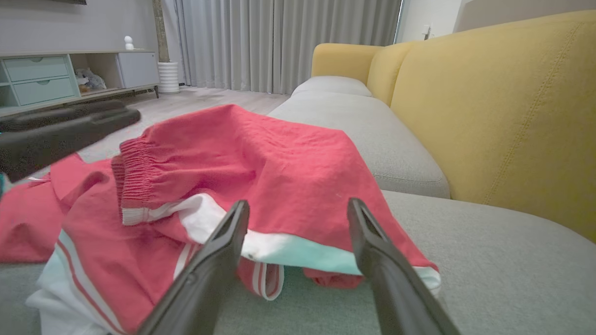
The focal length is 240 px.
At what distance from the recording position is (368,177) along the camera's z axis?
19.3cm

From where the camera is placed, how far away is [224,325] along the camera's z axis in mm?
160

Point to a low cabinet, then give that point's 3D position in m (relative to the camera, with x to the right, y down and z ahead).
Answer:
(44,79), at (-1.775, -0.620, 1.640)

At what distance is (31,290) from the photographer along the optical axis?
171mm

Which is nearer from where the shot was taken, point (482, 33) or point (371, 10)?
point (482, 33)

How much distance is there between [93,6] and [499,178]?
10.884ft

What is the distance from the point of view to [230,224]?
8.8 cm

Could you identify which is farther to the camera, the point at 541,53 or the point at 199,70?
the point at 199,70

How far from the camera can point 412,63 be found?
115.8cm

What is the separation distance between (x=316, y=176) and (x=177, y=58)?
4086mm

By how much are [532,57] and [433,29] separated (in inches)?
67.20

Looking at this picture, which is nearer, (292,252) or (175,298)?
(175,298)

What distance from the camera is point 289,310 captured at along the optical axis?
0.573 feet

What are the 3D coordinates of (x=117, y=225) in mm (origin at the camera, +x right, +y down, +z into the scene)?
(-146, 47, 187)

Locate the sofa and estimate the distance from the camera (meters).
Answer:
(496, 113), 0.483 meters

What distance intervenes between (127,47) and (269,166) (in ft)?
10.437

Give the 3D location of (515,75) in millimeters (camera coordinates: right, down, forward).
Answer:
(403, -171, 452)

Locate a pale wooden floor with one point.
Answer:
[200,101]

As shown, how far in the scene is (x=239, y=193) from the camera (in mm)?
192

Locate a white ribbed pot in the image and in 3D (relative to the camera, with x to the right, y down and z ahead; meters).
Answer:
(167, 77), at (-1.586, -1.089, 2.998)

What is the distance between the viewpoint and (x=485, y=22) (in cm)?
118.1
